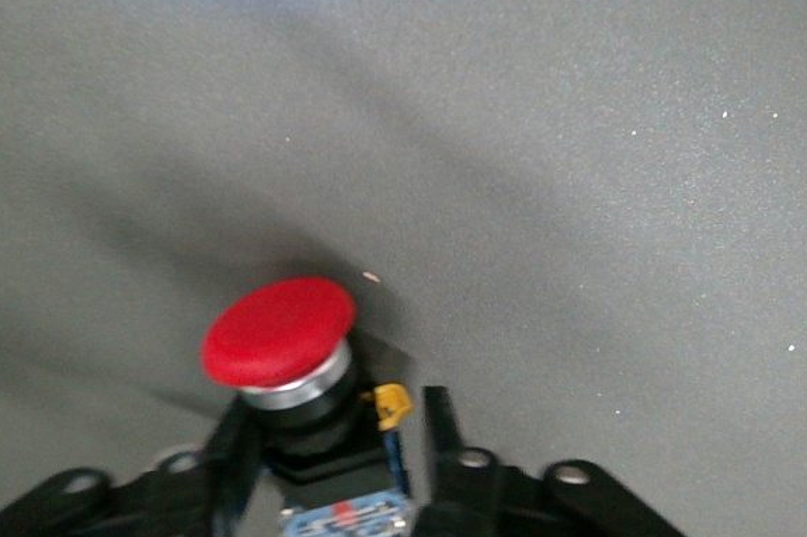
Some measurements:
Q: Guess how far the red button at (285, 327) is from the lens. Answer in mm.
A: About 129 mm.
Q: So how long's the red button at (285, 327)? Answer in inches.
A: About 1.5 in.
